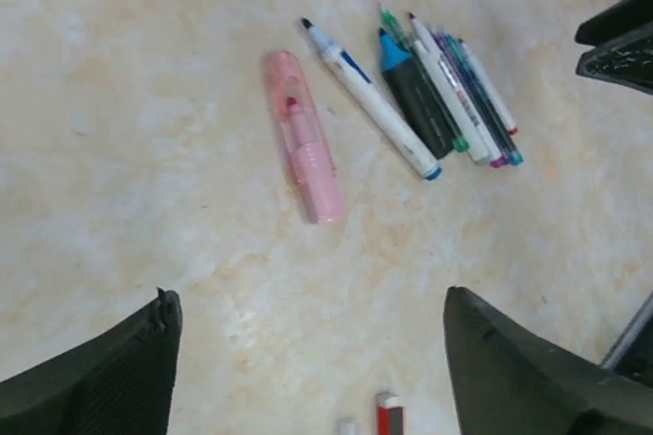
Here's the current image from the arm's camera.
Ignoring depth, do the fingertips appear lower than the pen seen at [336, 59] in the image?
yes
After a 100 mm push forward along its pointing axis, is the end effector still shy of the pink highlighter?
yes
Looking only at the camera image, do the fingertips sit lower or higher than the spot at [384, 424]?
higher
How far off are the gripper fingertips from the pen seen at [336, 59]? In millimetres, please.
247 mm
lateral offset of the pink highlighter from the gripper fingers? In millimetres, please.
left 17 mm
